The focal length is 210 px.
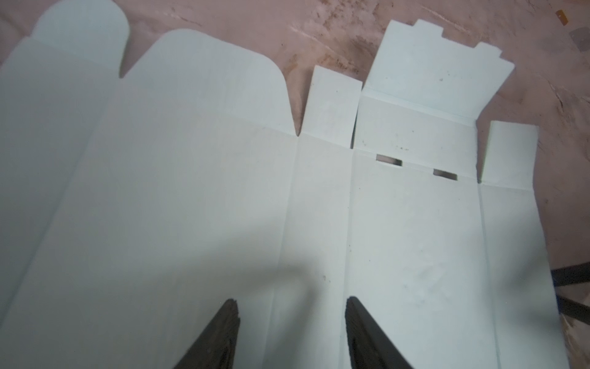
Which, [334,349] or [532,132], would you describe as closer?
[334,349]

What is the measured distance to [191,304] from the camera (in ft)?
0.321

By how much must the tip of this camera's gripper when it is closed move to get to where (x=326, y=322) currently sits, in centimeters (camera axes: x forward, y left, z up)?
(1.9, -2.0, -1.5)

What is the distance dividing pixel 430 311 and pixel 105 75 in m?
0.222

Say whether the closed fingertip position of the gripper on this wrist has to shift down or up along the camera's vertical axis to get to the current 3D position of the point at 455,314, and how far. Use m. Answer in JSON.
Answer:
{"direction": "down", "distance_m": 0.019}

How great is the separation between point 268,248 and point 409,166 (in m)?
0.114

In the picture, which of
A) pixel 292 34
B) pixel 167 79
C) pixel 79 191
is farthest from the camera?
pixel 292 34

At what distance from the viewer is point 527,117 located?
22.0 cm

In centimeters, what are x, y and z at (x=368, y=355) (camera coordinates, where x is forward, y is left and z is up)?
(6.8, -2.5, -4.9)

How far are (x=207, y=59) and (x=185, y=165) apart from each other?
67 mm

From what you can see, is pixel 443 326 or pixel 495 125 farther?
pixel 495 125

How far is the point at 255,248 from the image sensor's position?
112mm

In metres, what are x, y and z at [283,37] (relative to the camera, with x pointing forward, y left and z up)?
(0.150, 0.006, 0.106)

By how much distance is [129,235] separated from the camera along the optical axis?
0.318 feet

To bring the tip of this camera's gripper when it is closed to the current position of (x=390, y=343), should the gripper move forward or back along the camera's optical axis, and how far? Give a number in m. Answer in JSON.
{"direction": "back", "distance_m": 0.027}

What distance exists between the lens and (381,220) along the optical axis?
133mm

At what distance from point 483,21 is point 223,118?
323 mm

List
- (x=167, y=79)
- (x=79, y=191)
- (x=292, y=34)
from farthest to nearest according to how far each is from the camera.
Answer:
1. (x=292, y=34)
2. (x=167, y=79)
3. (x=79, y=191)

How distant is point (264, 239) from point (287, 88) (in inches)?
3.71

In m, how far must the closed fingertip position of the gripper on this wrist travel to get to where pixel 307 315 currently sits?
0.022

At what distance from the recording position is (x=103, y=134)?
0.103 meters

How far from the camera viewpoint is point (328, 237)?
123mm

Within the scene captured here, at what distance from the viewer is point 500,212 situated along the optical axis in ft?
0.524

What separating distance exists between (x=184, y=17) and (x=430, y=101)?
0.598 ft

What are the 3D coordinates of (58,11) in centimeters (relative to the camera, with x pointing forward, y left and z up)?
(11.1, 12.3, 9.1)

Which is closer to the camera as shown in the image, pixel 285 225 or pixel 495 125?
pixel 285 225

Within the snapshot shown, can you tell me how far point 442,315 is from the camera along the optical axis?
0.417 feet
